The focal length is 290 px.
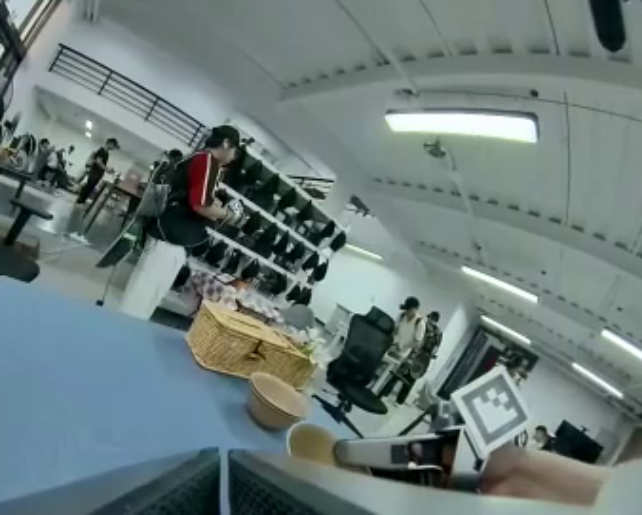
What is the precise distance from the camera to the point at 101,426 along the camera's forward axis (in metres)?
0.20

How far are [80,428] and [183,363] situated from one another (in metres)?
0.26

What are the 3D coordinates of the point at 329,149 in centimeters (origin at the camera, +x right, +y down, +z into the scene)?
(15.8, -145.8, 397.5)

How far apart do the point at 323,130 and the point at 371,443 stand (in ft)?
13.11

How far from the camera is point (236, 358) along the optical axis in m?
0.51

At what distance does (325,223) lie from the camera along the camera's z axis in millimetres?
3575

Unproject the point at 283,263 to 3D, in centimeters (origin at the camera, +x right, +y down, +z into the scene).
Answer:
(-43.9, 6.5, 351.2)

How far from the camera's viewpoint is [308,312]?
3232 millimetres

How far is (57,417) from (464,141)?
10.859ft

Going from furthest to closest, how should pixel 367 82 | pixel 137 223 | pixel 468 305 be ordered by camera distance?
pixel 468 305
pixel 367 82
pixel 137 223

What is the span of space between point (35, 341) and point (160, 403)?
0.637ft

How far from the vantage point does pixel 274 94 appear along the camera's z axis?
10.788ft

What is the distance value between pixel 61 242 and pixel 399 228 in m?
4.93

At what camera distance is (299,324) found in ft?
10.33

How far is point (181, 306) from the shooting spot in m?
2.49

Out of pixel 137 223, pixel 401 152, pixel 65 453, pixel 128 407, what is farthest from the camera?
pixel 401 152

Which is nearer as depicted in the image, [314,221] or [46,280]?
[46,280]

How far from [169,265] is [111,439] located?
1.65 m

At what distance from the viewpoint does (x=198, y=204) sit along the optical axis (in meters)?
1.59

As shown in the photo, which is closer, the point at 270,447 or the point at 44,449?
the point at 44,449

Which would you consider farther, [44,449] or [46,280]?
[46,280]

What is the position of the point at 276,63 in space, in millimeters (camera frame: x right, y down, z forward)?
(-345, -2093, 2890)

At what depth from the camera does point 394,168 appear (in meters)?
3.96
